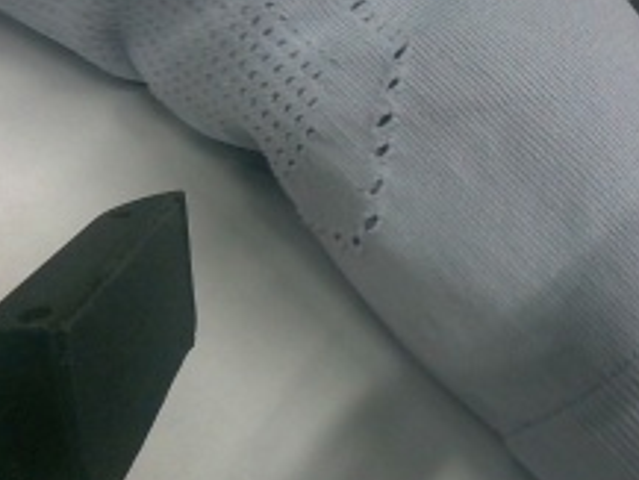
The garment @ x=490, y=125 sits 5.1 inches from the camera.
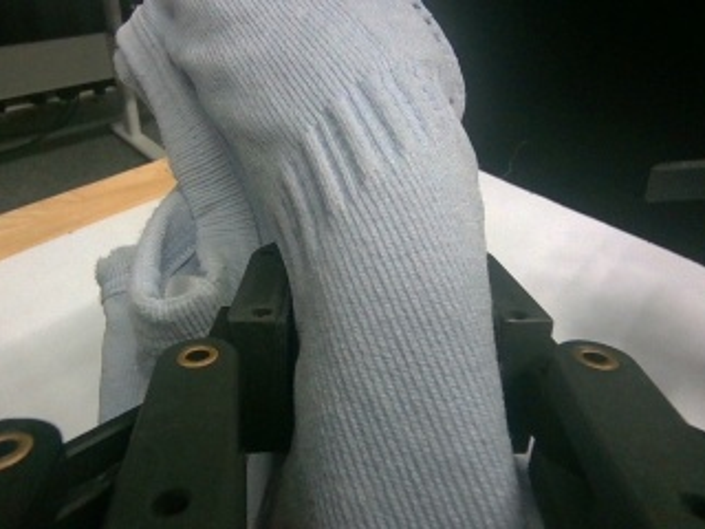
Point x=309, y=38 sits 3.4 inches from the camera.
